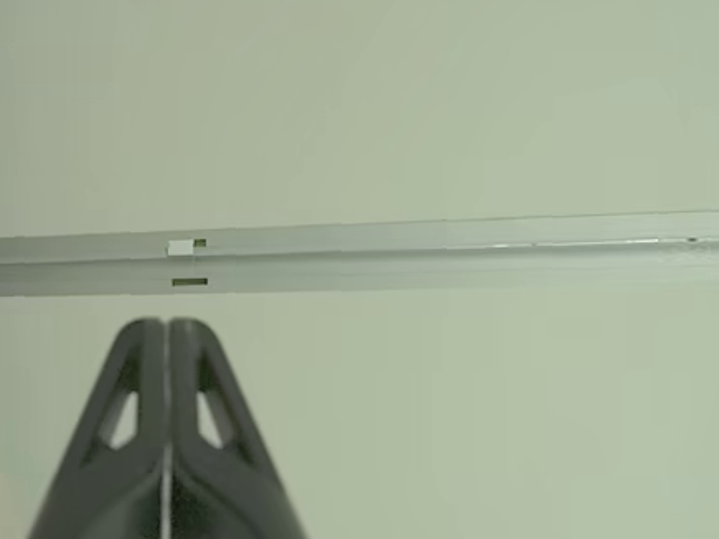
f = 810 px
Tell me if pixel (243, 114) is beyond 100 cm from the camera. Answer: No
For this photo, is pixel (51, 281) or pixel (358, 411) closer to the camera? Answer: Pixel (51, 281)
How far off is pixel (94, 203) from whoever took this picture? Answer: 71.0 cm
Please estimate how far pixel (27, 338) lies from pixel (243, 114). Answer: 32.6 cm
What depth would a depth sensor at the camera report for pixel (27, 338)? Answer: 77.9 cm
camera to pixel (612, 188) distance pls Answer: 78.4 cm
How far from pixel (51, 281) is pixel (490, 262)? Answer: 41.3 cm
